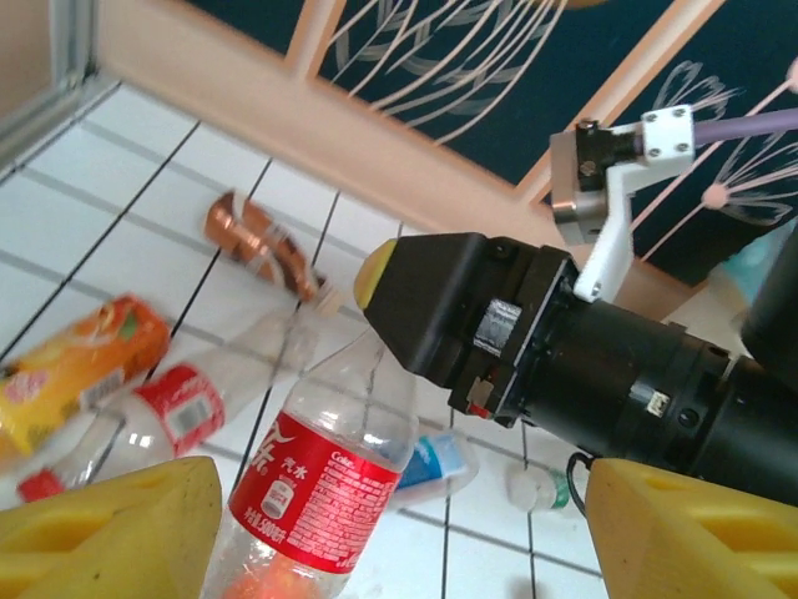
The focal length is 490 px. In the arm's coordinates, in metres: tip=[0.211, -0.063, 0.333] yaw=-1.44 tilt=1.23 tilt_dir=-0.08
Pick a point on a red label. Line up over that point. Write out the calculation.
Red label: pixel (322, 482)
Where the gripper would land: below the picture
Offset right in the picture ≈ 0.020 m
Offset up in the picture ≈ 0.037 m
Picture right, in the arm's axes = (cos(yaw), sin(yaw)) = (cos(-1.44), sin(-1.44)) = (0.130, -0.991)
Picture up, in the arm's axes = (-sin(yaw), cos(yaw)) = (0.991, 0.130)
Move = offset right × picture right + offset up × picture up = 0.020 × (0.130, -0.991) + 0.037 × (0.991, 0.130) = (0.039, -0.015) m
Goal = tip + move = (0.211, -0.063) + (0.039, -0.015) = (0.250, -0.078) m
Length of the move = √(0.039² + (-0.015)²) = 0.042 m
Lined up already (within 0.02 m)? 0.042 ≥ 0.02, so no
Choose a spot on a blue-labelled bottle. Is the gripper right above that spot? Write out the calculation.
Blue-labelled bottle: pixel (437, 456)
Where the gripper would land: below the picture
Offset right in the picture ≈ 0.188 m
Offset up in the picture ≈ 0.147 m
Picture right, in the arm's axes = (cos(yaw), sin(yaw)) = (cos(-1.44), sin(-1.44)) = (0.130, -0.991)
Picture up, in the arm's axes = (-sin(yaw), cos(yaw)) = (0.991, 0.130)
Move = offset right × picture right + offset up × picture up = 0.188 × (0.130, -0.991) + 0.147 × (0.991, 0.130) = (0.170, -0.167) m
Goal = tip + move = (0.211, -0.063) + (0.170, -0.167) = (0.381, -0.230) m
Length of the move = √(0.170² + (-0.167)²) = 0.238 m
Lined up (within 0.02 m)? 0.238 ≥ 0.02, so no
